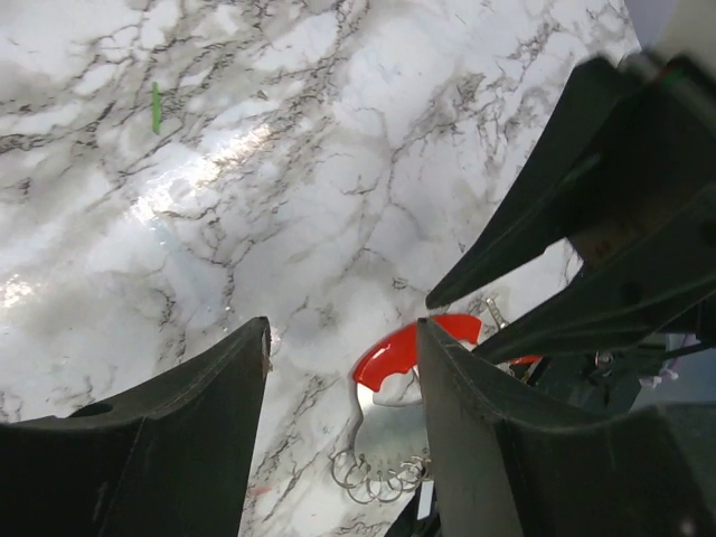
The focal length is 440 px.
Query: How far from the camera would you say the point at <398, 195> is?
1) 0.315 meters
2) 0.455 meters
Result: 1
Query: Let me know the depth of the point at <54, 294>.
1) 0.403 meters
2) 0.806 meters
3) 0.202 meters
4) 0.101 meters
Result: 3
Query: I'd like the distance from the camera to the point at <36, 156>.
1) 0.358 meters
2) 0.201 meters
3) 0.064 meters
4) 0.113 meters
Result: 2
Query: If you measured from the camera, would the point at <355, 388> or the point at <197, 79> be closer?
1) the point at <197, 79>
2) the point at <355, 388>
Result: 1
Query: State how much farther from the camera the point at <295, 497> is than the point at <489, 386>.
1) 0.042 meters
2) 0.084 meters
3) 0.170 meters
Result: 3
